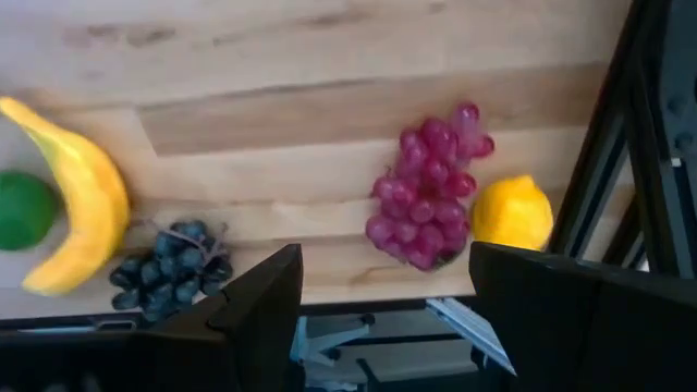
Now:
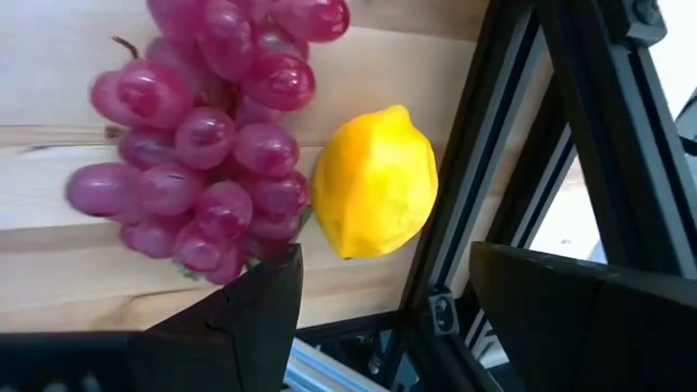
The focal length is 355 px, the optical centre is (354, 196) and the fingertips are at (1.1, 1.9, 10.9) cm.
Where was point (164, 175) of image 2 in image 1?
[406, 226]
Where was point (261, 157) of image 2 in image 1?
[448, 215]
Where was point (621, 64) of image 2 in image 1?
[664, 177]
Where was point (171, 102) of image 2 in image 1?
[411, 199]
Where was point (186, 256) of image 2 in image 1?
[412, 258]
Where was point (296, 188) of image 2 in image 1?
[464, 228]
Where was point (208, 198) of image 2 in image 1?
[422, 233]
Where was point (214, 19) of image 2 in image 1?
[432, 169]
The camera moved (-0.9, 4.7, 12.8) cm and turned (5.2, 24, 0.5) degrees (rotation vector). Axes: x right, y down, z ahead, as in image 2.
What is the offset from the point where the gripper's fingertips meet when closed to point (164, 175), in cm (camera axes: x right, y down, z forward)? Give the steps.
Match in image 1: (406, 226)
Lens distortion: small
Without the rotation = (406, 226) rotated by (-5.2, -24, -0.5) degrees = (254, 261)
Disparity in x = 254 - 164 = 90 px
Pixels from centre = 254 - 354 = -100 px
Depth = (focal length * move right - pixels from centre * move ahead) / disparity = (355 * (-0.9) - (-100) * 12.8) / 90 = (-319.5 - (-1280)) / 90 = 960.5 / 90 = 10.7 cm
Right of the camera = (x - centre x) * depth / focal length = (164 - 354) * 10.7 / 355 = -5.7 cm
Down from the camera = (y - centre y) * depth / focal length = (175 - 196) * 10.7 / 355 = -0.6 cm
Offset = (right, down, depth) - fingertips = (-5.7, -0.6, 10.7) - (1.1, 1.9, 10.9) = (-6.8, -2.5, -0.2) cm
Would the fingertips close on that exact spot? no
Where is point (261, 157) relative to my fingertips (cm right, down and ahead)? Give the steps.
Match in image 1: (448, 215)
Lens distortion: small
Without the rotation = (448, 215) rotated by (-5.2, -24, -0.5) degrees = (297, 247)
Disparity in y = 247 - 157 = 90 px
Pixels from centre = 247 - 196 = 51 px
Depth = (focal length * move down - pixels from centre * move ahead) / disparity = (355 * 4.7 - 51 * 12.8) / 90 = (1668.5 - 652.8) / 90 = 1015.7 / 90 = 11.3 cm
Right of the camera = (x - centre x) * depth / focal length = (261 - 354) * 11.3 / 355 = -3.0 cm
Down from the camera = (y - centre y) * depth / focal length = (157 - 196) * 11.3 / 355 = -1.2 cm
Offset = (right, down, depth) - fingertips = (-3.0, -1.2, 11.3) - (1.1, 1.9, 10.9) = (-4.1, -3.1, 0.4) cm
Would the fingertips close on that exact spot? no
